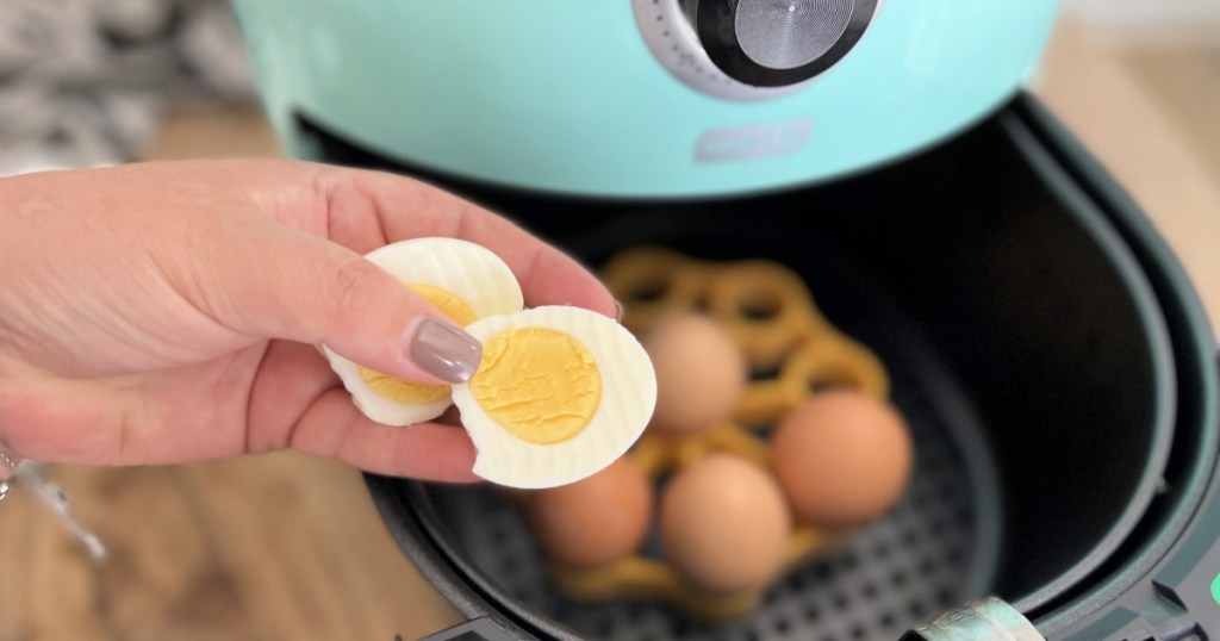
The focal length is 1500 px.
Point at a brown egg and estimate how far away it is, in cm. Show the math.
Position in the image: (724, 524)
Endpoints: (698, 462), (753, 587)
Apparent size = √((753 - 698)² + (587 - 462)²) = 137 px
Physical size ≈ 4.4 cm
Depth = focal length · physical size / apparent size = 1500 · 4.4 / 137 = 48.2 cm
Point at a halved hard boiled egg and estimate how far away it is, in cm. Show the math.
Position in the image: (553, 394)
Endpoints: (470, 436), (643, 350)
Apparent size = √((643 - 470)² + (436 - 350)²) = 193 px
Physical size ≈ 5.2 cm
Depth = focal length · physical size / apparent size = 1500 · 5.2 / 193 = 40.4 cm
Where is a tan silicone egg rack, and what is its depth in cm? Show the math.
Position in the image: (765, 400)
Endpoints: (673, 605), (765, 261)
Apparent size = √((765 - 673)² + (605 - 261)²) = 356 px
Physical size ≈ 12.9 cm
Depth = focal length · physical size / apparent size = 1500 · 12.9 / 356 = 54.4 cm
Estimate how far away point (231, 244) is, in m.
0.392
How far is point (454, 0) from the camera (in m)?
0.410
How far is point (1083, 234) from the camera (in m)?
0.462
